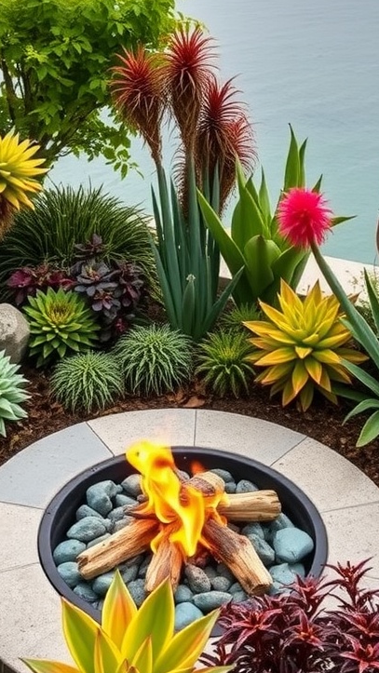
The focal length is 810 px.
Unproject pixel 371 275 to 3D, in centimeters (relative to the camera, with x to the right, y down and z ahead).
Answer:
(109, -37, 490)

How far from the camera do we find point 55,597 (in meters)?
2.96

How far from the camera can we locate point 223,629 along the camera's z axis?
107 inches

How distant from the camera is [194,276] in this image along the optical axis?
424 cm

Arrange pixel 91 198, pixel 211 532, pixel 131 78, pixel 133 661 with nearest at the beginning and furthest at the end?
pixel 133 661 < pixel 211 532 < pixel 131 78 < pixel 91 198

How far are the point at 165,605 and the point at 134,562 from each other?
96cm

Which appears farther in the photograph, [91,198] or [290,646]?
[91,198]

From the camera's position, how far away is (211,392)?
419 cm

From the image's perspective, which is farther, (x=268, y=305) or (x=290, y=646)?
(x=268, y=305)

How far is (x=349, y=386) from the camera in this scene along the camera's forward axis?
414 cm

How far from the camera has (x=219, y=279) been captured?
484 centimetres

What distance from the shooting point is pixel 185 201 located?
4421 millimetres

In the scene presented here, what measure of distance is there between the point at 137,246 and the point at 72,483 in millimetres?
1963

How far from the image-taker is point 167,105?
4050 mm

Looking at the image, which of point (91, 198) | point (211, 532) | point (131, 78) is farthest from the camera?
point (91, 198)

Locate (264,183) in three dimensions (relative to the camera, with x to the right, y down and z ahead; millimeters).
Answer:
(419, -847, 4470)

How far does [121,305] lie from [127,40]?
66.0 inches

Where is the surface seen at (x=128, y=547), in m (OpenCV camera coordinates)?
(-0.23, 0.79, 3.10)

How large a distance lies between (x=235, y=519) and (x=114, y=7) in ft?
10.1

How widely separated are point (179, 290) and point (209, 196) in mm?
568

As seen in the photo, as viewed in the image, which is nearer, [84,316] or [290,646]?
[290,646]

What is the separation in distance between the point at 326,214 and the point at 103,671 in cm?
207

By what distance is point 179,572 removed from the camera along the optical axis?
121 inches
